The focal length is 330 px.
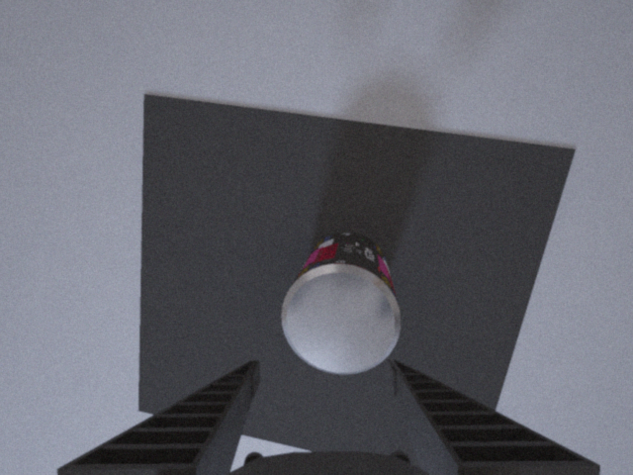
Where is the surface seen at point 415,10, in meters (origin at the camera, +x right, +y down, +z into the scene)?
(0.078, -0.179, 0.257)

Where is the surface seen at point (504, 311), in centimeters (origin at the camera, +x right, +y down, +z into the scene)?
(17.0, 6.6, 29.3)

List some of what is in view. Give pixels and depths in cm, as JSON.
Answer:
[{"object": "can", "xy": [342, 306], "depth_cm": 19.6}]

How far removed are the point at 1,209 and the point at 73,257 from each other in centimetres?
9.2

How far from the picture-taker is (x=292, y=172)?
29.3 cm

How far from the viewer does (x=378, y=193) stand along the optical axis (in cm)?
28.7

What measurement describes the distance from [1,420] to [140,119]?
1.385 ft

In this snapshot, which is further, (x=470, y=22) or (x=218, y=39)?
(x=218, y=39)

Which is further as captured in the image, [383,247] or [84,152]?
[84,152]

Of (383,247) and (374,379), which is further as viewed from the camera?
(374,379)

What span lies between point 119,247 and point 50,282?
3.81 inches

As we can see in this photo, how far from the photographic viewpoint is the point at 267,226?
0.307 m

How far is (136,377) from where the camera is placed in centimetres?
36.6

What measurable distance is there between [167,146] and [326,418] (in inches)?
12.35

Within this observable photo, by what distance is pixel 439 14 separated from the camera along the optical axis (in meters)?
0.255

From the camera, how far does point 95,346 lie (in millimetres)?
365

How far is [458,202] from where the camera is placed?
28.0 cm

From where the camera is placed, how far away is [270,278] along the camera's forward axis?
0.317 metres
